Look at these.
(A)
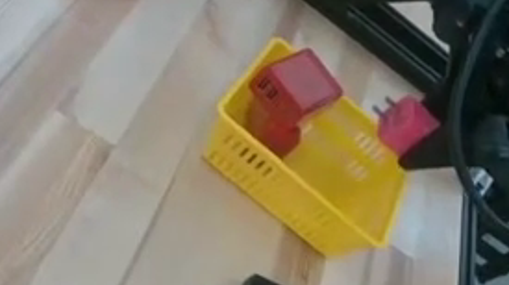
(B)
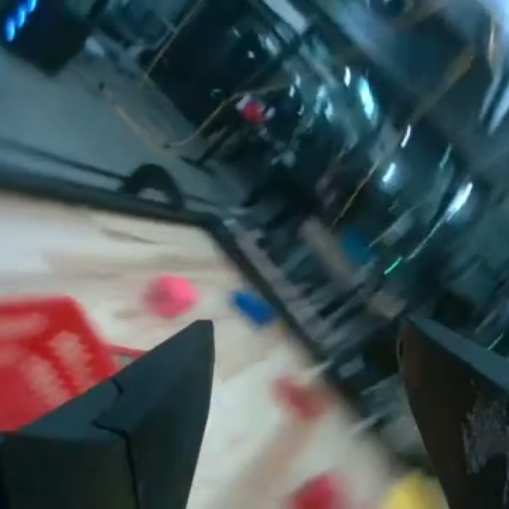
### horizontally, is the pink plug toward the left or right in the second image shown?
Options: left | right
left

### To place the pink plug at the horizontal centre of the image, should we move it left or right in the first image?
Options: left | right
left

